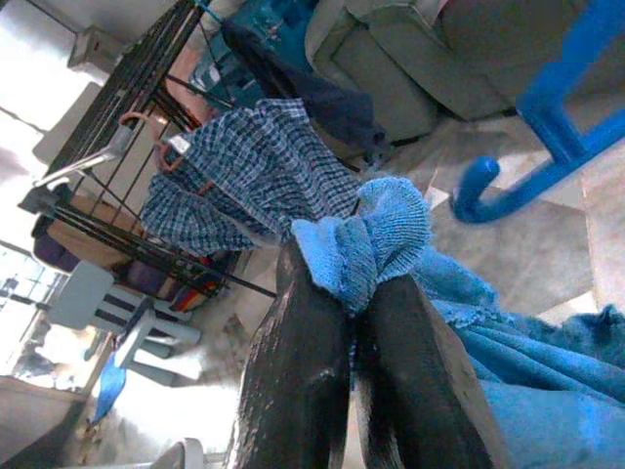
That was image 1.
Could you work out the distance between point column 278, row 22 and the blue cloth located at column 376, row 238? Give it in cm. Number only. 122.8
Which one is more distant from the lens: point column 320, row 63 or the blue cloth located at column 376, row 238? point column 320, row 63
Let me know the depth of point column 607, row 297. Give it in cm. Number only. 74.3
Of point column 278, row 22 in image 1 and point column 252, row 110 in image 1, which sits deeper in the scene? point column 278, row 22 in image 1
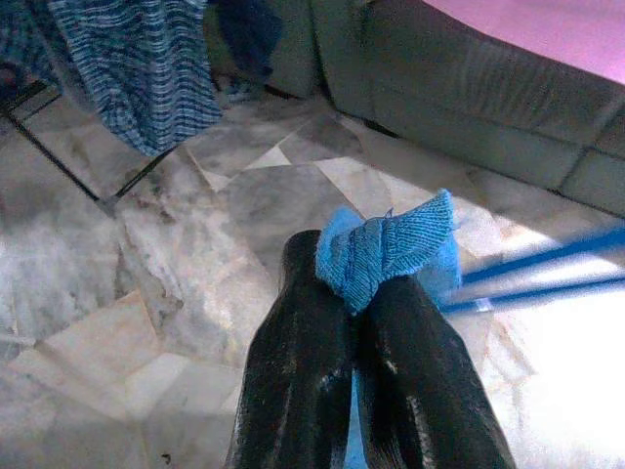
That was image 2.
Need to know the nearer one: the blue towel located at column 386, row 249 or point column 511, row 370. blue towel located at column 386, row 249
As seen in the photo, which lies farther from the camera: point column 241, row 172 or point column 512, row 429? point column 241, row 172
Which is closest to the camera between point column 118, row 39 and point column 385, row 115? point column 118, row 39
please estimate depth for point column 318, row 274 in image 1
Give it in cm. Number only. 6.9
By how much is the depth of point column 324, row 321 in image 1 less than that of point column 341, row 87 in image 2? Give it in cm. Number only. 102.0
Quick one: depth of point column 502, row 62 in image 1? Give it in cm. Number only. 86.9
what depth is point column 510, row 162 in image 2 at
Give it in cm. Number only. 96.3
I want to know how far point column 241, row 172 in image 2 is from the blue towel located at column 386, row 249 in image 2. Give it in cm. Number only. 107.5
